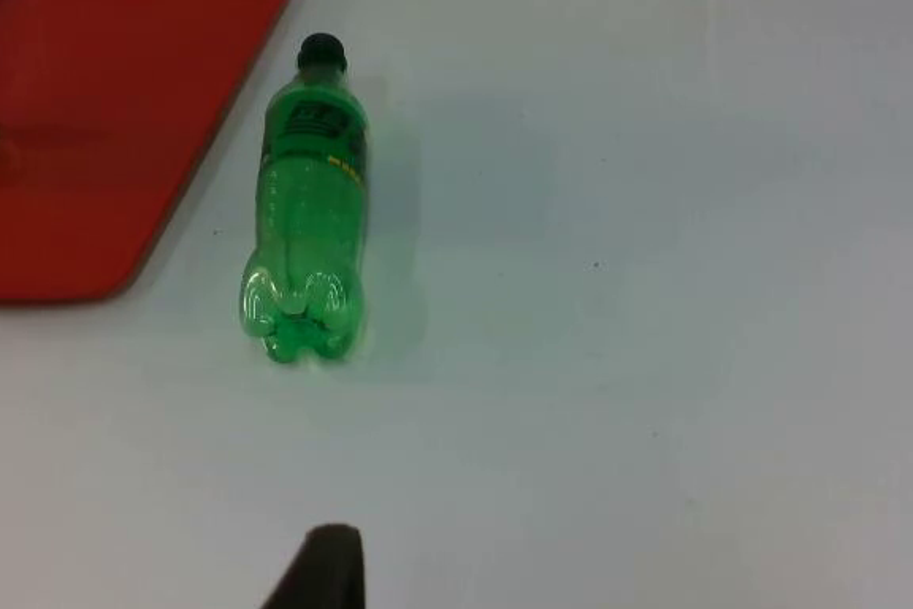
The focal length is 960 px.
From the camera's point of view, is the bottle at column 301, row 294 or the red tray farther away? the red tray
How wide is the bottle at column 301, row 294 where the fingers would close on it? 5.8 cm
